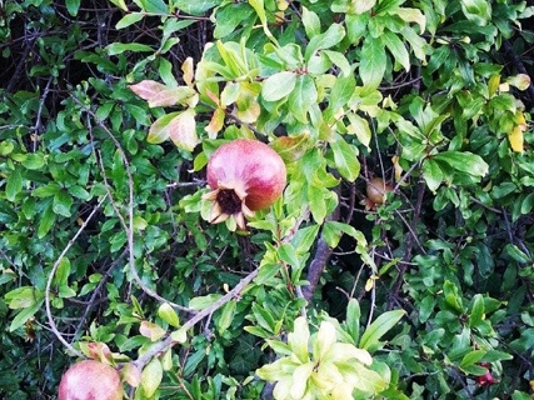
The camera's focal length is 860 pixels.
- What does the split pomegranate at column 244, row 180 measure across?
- 0.073 metres.
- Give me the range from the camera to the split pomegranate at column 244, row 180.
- 0.807 metres.
